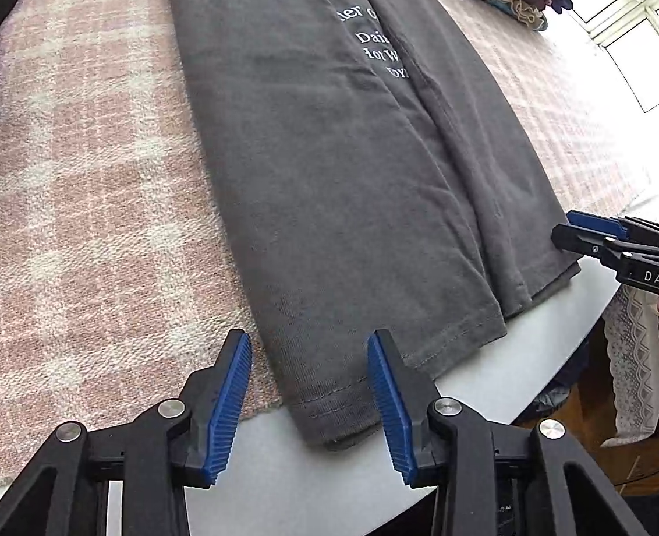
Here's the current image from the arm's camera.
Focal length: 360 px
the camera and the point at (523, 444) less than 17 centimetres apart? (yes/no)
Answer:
Yes.
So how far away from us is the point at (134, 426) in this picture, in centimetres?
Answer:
I'd say 6.7 centimetres.
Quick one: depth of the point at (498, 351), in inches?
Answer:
About 7.6 inches from the camera.
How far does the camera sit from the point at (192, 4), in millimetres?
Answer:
143 millimetres, roughly.
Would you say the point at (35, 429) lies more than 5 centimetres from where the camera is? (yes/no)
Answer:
Yes.
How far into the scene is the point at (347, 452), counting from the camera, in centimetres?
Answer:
Approximately 13.9 centimetres.
